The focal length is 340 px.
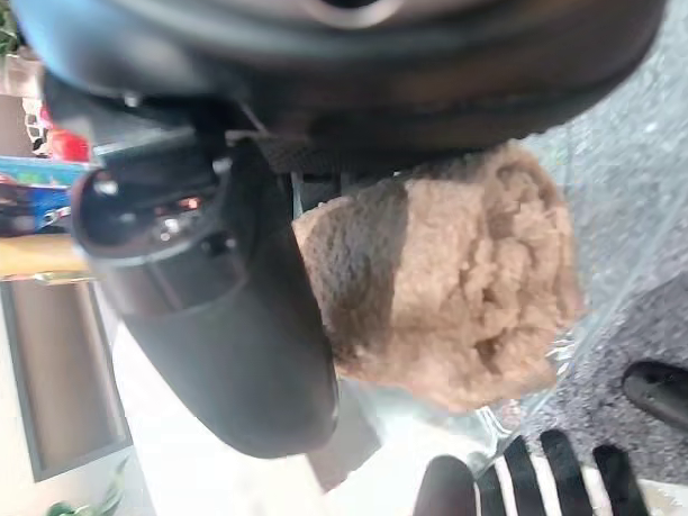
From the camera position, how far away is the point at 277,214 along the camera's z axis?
62 mm

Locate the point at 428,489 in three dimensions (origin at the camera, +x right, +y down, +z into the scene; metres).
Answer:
(0.027, 0.074, 0.108)

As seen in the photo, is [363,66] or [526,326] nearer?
[363,66]

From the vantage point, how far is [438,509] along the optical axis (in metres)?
0.101

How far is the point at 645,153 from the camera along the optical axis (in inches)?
16.10

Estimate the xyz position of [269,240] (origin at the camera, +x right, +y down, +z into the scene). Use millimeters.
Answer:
(-13, -3, 60)

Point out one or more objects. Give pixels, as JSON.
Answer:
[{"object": "bunched cloth", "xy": [465, 279]}]

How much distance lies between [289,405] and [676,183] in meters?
0.520

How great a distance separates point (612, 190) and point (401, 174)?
0.487 metres

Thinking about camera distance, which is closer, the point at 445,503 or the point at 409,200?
the point at 409,200

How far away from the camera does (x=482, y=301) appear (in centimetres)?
7.4

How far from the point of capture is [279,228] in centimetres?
6.2

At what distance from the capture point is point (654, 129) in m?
0.401

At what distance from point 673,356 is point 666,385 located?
0.036m

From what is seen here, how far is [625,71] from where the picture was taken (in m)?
0.053

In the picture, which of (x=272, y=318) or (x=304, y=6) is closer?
(x=304, y=6)

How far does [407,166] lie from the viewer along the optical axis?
0.244ft

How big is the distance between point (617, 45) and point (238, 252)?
0.062 m
